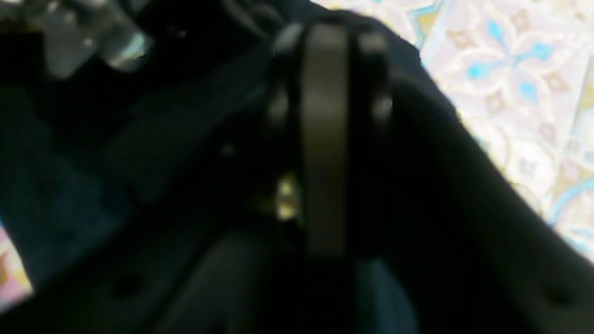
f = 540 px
**Question:** How far off is point (570, 210) from whoever took this picture (m)? No need to be exact.
**Answer:** 0.28 m

**Question:** please estimate depth for point (156, 255)
[m] No need to be exact.
**Answer:** 0.07 m

**Question:** how much behind point (29, 262) is point (517, 26)
[m] No need to be exact.
**Answer:** 0.09 m

**Question:** How much is the distance from point (29, 262) to point (24, 205) (m)? No need to be exact.
**Answer:** 0.02 m

